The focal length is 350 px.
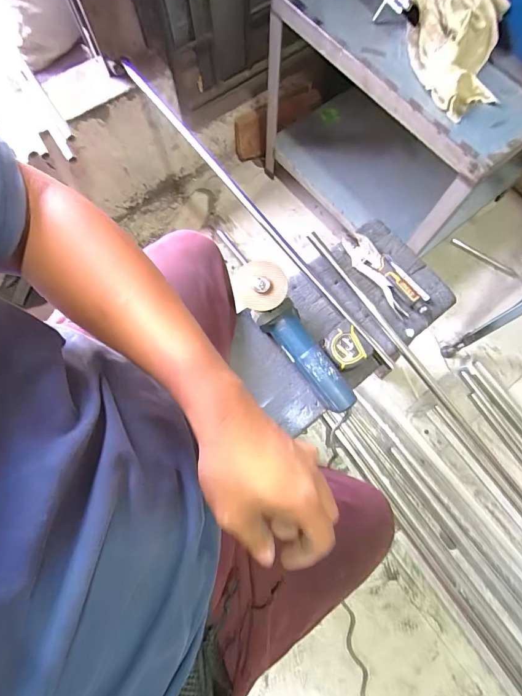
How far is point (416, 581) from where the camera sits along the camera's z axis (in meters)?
0.919

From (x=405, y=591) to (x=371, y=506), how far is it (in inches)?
21.02

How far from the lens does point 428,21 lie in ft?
2.005

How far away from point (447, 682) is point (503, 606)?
22.3 centimetres

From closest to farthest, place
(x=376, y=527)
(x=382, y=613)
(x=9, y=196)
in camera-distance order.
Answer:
1. (x=9, y=196)
2. (x=376, y=527)
3. (x=382, y=613)

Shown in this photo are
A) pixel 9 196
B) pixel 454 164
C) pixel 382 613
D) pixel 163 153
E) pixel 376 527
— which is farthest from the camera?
pixel 163 153

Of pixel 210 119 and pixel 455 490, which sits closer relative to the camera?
pixel 455 490

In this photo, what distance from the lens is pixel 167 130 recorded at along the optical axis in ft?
3.374

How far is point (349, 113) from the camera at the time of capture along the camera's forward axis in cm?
104.5

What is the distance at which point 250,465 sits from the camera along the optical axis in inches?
10.46

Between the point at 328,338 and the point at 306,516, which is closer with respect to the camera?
the point at 306,516

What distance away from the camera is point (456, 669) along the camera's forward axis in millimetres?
864

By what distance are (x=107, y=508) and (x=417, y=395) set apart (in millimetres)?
958

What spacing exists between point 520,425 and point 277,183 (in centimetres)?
107.4

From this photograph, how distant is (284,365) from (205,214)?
757 millimetres

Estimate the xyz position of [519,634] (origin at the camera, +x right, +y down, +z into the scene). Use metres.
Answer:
(0.630, 0.696, 0.869)

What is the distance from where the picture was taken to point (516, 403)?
40.07 inches

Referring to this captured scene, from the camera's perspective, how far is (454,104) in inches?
23.73

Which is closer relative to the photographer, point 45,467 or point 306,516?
point 45,467

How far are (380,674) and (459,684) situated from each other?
186 mm

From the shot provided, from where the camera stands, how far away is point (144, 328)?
279 mm

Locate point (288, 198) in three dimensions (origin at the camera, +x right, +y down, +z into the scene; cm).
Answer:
(9.7, -53.1, 122.5)

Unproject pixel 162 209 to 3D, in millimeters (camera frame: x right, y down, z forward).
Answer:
(-336, -475, 1199)
